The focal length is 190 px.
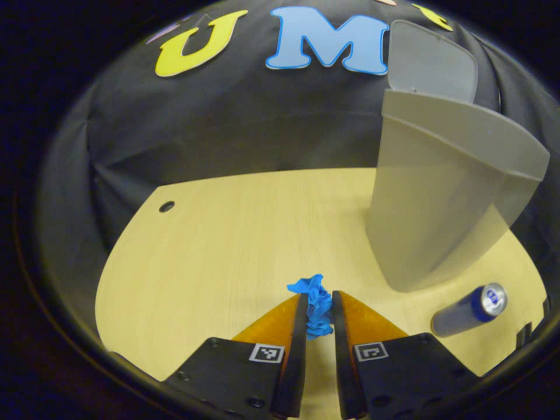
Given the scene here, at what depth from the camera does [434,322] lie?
6.14 inches

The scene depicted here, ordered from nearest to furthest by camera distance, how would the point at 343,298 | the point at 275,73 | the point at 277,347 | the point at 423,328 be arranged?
the point at 277,347, the point at 343,298, the point at 423,328, the point at 275,73

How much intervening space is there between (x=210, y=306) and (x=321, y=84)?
0.641 m

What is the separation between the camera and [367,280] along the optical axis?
0.266 metres

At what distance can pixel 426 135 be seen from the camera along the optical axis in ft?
0.383

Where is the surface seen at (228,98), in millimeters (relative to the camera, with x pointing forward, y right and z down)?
(438, -170, -361)

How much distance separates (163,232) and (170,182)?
30.7cm

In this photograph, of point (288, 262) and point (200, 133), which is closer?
point (288, 262)

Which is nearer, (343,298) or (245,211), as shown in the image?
(343,298)

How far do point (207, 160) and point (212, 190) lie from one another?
0.419 ft

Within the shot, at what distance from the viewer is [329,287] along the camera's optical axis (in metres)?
0.269

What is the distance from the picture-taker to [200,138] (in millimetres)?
522

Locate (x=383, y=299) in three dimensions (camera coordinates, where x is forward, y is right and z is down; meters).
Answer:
(0.229, 0.155, 0.163)

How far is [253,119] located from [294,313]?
1.792 feet

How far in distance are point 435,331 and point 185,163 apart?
807mm

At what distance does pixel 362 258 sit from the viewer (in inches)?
12.04

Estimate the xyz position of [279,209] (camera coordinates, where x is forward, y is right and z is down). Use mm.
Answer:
(447, -1, -2)

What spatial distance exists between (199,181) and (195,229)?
26.8 centimetres

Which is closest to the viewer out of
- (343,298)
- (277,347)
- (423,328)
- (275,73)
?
(277,347)

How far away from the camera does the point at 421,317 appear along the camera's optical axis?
17.9cm

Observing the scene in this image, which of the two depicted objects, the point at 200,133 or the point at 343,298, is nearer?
the point at 343,298

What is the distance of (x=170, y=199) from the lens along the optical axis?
54.4cm

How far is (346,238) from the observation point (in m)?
0.350
